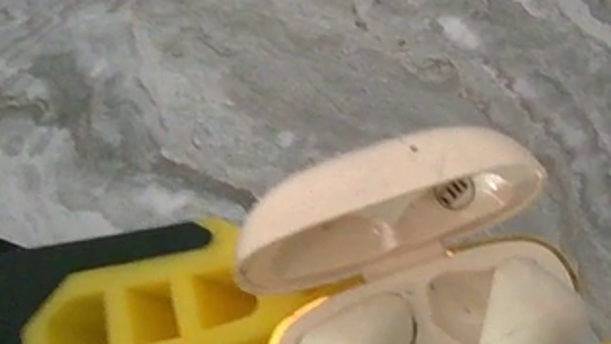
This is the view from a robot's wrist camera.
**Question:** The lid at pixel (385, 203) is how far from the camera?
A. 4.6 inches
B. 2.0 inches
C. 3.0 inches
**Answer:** A. 4.6 inches

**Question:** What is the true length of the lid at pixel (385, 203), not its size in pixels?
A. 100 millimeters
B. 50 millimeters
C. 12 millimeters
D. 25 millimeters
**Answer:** B. 50 millimeters

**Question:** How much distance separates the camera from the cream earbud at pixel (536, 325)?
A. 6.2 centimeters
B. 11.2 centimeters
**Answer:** B. 11.2 centimeters

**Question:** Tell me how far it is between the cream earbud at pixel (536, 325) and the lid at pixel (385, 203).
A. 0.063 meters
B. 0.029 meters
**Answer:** B. 0.029 meters

